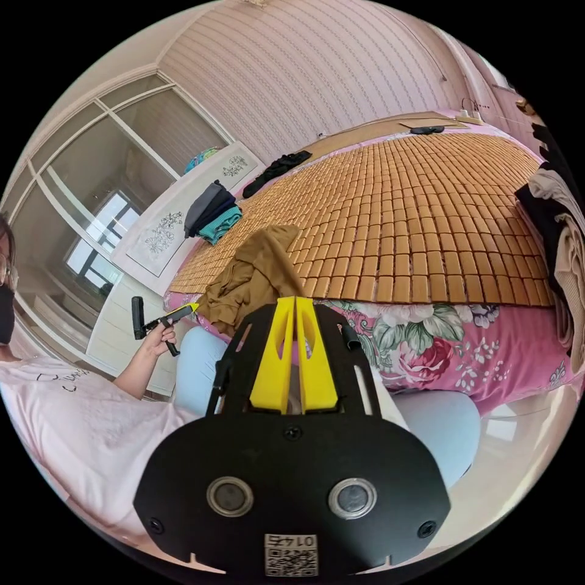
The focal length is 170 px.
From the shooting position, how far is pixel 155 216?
98.6 cm

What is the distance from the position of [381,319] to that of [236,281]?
33.9 centimetres

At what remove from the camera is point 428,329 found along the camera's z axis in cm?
15.7

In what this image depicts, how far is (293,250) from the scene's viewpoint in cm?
36.4

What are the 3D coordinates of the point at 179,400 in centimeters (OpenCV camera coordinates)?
(-33.2, 29.9, 37.9)

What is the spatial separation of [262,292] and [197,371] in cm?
30.4

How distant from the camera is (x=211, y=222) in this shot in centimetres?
79.0

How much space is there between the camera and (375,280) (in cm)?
22.4

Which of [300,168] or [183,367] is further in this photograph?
[300,168]

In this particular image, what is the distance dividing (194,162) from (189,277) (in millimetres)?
1573

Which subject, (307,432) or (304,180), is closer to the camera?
(307,432)

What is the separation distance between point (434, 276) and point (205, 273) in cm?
71.2

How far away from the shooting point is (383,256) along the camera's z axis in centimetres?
23.1

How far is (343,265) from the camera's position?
263 millimetres

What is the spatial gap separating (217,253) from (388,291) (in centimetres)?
69.5

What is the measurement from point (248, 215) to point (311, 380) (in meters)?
0.828

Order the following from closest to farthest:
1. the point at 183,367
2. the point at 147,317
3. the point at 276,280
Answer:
the point at 276,280, the point at 183,367, the point at 147,317

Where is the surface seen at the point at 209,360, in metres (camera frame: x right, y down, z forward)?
(-0.237, 0.177, 0.432)

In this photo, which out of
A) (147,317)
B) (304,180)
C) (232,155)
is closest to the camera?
(304,180)

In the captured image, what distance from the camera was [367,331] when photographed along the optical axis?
20.1 cm

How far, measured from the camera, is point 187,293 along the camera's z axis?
66.1cm

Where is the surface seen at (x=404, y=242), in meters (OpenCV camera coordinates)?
(0.167, -0.082, 0.220)
